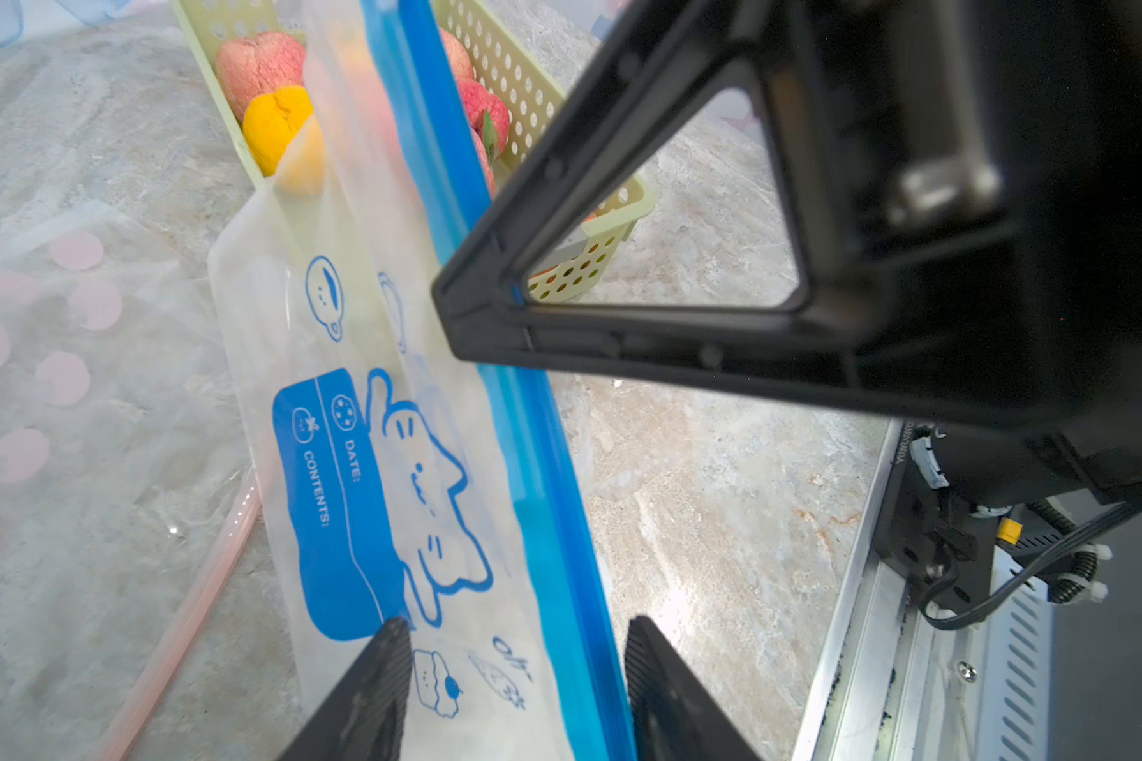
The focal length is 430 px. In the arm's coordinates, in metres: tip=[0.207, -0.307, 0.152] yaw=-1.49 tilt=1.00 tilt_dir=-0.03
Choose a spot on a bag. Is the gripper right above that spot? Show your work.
Bag: at (381, 464)
Going straight down, the gripper lands at: (473, 644)
Offset right in the picture: about -0.041 m
Offset up in the picture: about 0.046 m
Picture right, in the arm's axes = (cos(yaw), sin(yaw)) = (cos(-1.49), sin(-1.49)) = (0.081, -0.997)
Picture up, in the arm's axes = (-sin(yaw), cos(yaw)) = (0.997, 0.081)
Move = offset right * picture right + offset up * picture up = -0.041 * (0.081, -0.997) + 0.046 * (0.997, 0.081) = (0.043, 0.045) m
Goal = tip + move = (0.207, -0.307) + (0.043, 0.045) = (0.250, -0.262) m
Distance to move = sqrt(0.043^2 + 0.045^2) = 0.062 m
Lined up (within 0.02 m)? 0.062 >= 0.02, so no
